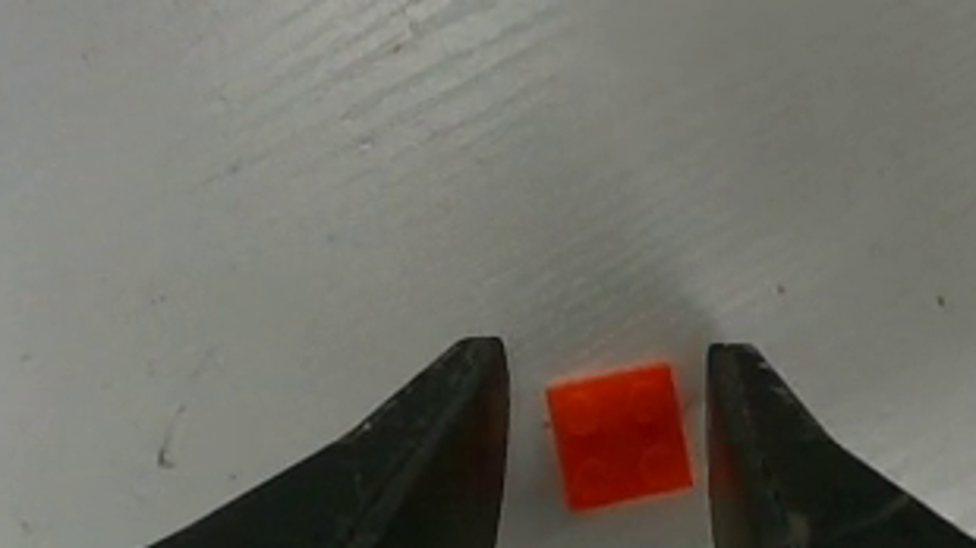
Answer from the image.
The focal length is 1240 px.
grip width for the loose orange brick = 0.7 inches.
